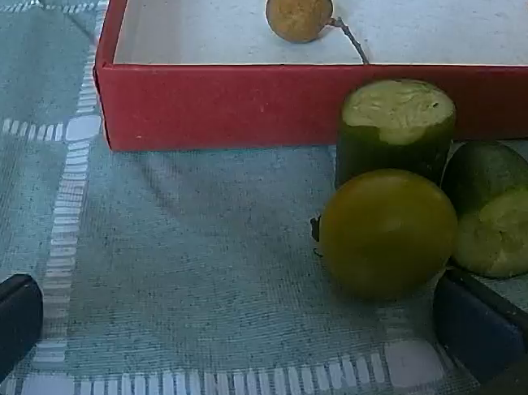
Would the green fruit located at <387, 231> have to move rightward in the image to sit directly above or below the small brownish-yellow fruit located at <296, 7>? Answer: No
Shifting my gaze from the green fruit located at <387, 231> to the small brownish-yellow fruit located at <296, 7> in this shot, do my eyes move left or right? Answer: Left
